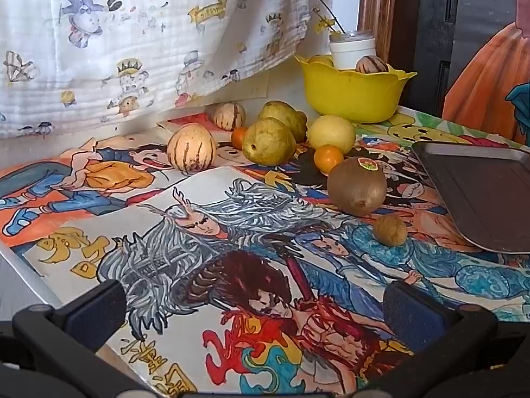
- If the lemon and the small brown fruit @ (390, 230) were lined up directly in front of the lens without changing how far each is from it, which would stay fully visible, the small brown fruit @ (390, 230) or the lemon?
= the small brown fruit
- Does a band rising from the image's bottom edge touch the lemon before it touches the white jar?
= yes
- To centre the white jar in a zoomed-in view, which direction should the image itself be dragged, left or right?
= left
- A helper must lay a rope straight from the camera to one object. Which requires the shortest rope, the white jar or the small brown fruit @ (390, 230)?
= the small brown fruit
